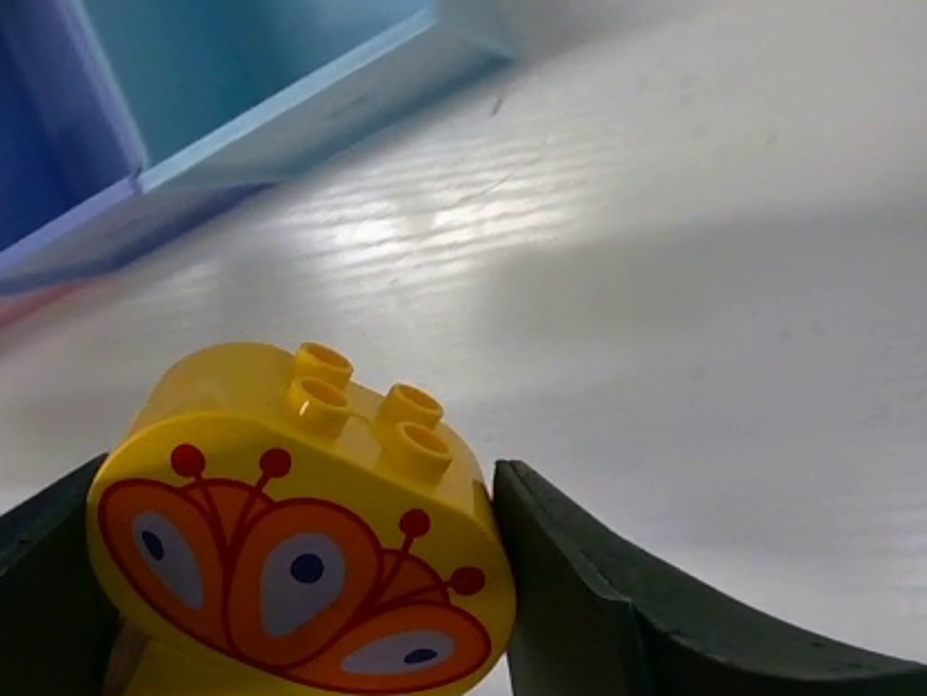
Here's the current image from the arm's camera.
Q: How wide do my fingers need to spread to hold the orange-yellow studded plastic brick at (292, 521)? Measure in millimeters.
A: 57
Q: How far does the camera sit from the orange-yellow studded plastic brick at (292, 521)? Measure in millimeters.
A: 115
